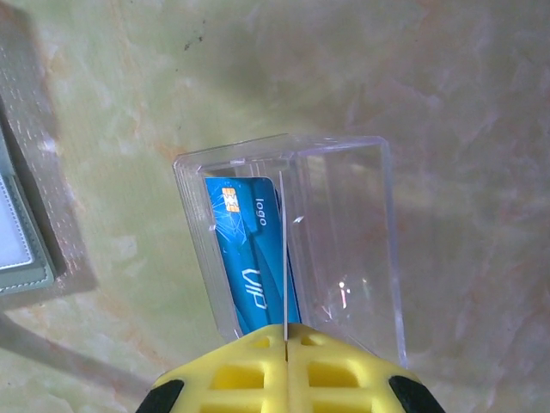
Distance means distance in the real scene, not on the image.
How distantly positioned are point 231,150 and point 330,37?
0.236 ft

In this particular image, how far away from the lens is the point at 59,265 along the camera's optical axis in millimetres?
174

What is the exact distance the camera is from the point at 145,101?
0.518 ft

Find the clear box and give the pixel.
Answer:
[344,224]

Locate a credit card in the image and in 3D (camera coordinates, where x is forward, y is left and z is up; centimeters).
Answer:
(284,259), at (13.3, -0.3, -2.1)

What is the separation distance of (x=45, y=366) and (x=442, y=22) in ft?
0.93

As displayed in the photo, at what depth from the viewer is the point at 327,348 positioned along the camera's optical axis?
7.4 centimetres

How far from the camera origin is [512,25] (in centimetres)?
16.7

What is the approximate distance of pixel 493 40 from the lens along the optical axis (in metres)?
0.17

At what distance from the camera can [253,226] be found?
0.14 metres

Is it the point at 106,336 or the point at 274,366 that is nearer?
the point at 274,366

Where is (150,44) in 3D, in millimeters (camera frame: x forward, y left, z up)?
(151, 58, 74)

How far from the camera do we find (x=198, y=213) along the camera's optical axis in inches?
6.91

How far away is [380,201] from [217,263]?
0.315ft

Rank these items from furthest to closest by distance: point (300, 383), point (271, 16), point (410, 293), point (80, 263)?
1. point (410, 293)
2. point (80, 263)
3. point (271, 16)
4. point (300, 383)

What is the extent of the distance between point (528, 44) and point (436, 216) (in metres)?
0.10

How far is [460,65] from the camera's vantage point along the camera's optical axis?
17.0cm

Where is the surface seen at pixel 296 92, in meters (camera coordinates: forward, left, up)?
(0.164, -0.010, 0.056)

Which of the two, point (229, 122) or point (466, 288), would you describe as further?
point (466, 288)
